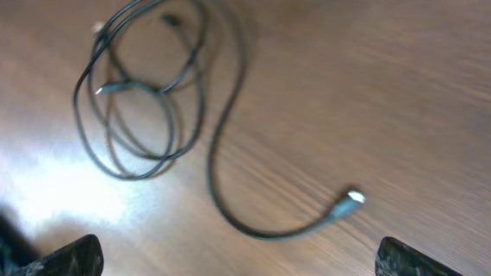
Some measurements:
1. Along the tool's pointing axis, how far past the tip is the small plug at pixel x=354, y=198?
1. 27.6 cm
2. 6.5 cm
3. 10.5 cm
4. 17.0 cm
4
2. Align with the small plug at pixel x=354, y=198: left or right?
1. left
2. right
2
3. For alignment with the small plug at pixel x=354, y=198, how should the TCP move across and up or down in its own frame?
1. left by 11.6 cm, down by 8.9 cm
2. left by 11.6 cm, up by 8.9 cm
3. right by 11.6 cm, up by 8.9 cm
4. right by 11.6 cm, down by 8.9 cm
4
